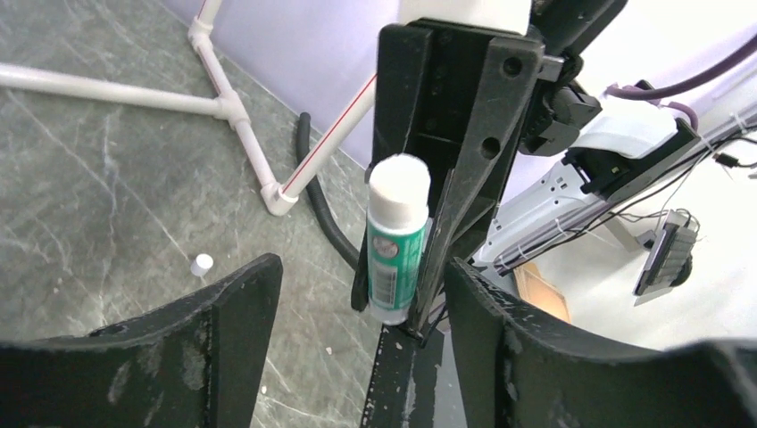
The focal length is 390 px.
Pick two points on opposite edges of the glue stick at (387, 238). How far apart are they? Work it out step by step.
Real span ≈ 1.8 cm
Edges: (367, 237), (423, 241)
Span in the image = √((423 − 367)² + (241 − 237)²) = 56 px
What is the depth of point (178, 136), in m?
0.562
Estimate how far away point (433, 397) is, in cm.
58.5
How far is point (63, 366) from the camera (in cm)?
4.5
